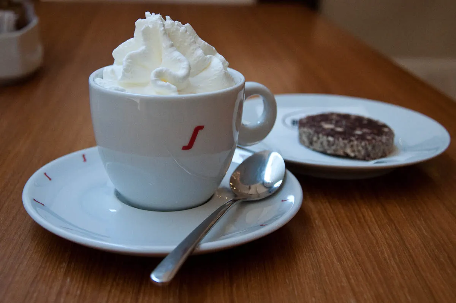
the white ceramic cup at pixel <173, 141> → the white plate at pixel <136, 229> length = 53 mm
the white ceramic cup at pixel <173, 141> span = 101 mm
the white plate at pixel <136, 229> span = 153 mm
the white ceramic cup at pixel <173, 141> observed depth = 367 mm
